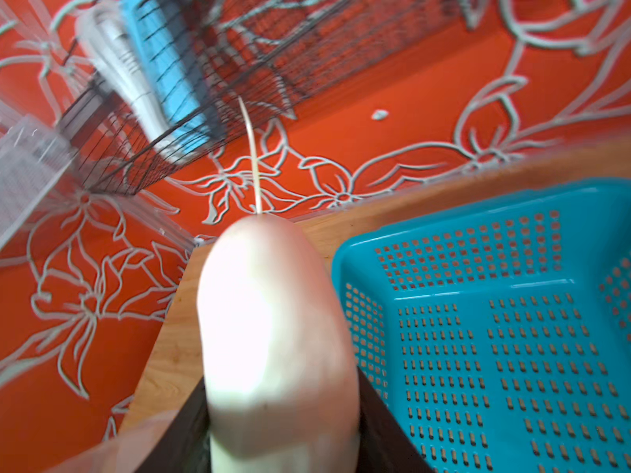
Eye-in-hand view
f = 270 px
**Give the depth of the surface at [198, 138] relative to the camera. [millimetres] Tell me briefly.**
Roughly 270 millimeters.

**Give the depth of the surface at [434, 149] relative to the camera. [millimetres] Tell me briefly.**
Roughly 432 millimeters.

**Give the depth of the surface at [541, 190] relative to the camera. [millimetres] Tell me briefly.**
Roughly 262 millimeters.

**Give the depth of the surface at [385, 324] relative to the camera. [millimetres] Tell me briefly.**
Roughly 362 millimeters.

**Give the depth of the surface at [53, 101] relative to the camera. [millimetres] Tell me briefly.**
Roughly 429 millimeters.

